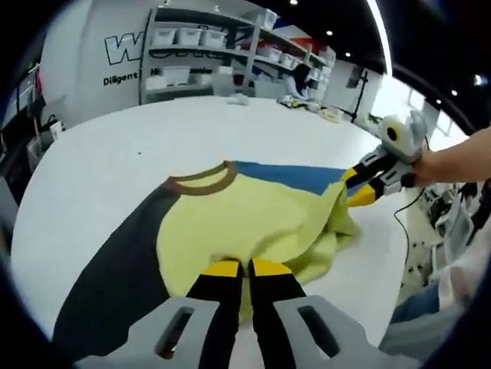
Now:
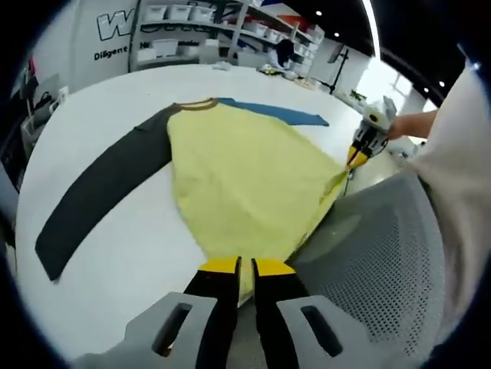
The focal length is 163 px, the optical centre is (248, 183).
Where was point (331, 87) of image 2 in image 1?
[353, 115]
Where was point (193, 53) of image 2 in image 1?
[206, 82]
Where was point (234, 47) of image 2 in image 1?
[249, 75]
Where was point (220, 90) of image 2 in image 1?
[239, 142]
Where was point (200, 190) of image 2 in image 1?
out of view
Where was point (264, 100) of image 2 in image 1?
[299, 156]
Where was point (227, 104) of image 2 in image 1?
[252, 176]
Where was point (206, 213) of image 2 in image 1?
out of view
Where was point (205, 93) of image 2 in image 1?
[219, 150]
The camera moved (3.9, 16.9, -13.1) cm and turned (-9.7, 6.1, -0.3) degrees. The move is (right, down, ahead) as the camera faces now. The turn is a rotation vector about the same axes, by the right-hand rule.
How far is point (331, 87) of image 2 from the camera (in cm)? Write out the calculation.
Same point in image 1: (353, 115)
Lens distortion: too large to triangulate
Depth ≈ 171.2 cm
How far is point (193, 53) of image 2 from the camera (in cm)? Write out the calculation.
Same point in image 1: (206, 82)
Lens distortion: too large to triangulate
Depth ≈ 165.3 cm
